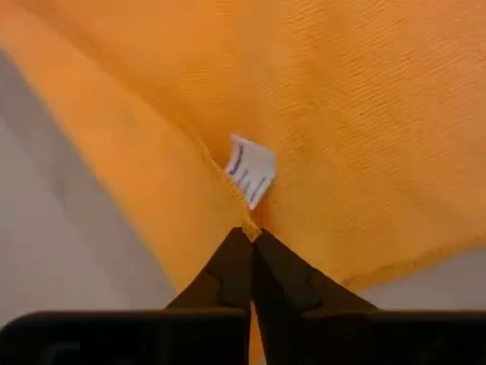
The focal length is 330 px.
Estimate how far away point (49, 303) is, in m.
0.186
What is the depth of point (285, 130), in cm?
14.5
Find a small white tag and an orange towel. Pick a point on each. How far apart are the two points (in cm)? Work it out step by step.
Small white tag: pixel (251, 163), depth ≈ 14.7 cm
Orange towel: pixel (389, 91), depth ≈ 13.4 cm
Gap in the image plane ≈ 6.2 cm
Depth gap = 14.7 - 13.4 = 1.3 cm
Total distance = √(gap in the image plane² + depth gap²) = √(6.2² + 1.3²) = 6.3 cm
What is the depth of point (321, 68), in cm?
14.0
